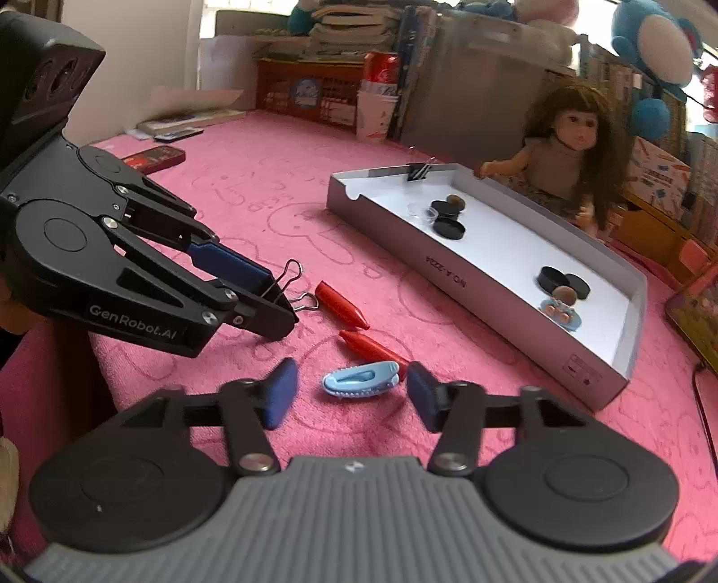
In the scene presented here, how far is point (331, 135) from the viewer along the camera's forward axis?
60.0 cm

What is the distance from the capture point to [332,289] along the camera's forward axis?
0.707ft

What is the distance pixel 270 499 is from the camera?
4.6cm

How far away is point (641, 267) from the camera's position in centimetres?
38.1

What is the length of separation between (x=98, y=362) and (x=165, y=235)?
3.46 inches

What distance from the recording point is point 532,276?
0.957ft

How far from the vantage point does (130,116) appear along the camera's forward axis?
55.3 cm

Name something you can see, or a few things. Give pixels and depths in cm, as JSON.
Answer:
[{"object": "pink counter", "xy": [251, 189], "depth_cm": 35.0}]

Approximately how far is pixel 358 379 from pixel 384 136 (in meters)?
0.55

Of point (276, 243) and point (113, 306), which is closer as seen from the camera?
point (113, 306)

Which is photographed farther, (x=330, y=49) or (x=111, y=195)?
(x=330, y=49)

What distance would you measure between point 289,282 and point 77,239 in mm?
153

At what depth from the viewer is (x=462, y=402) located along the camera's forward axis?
3.30 inches

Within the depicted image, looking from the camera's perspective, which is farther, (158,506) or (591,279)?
(591,279)

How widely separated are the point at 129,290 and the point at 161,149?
0.43 metres

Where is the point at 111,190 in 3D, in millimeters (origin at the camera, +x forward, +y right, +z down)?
(129, -121, -47)

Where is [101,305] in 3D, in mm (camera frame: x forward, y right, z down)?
(84, -80, 6)

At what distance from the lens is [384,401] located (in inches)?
6.60
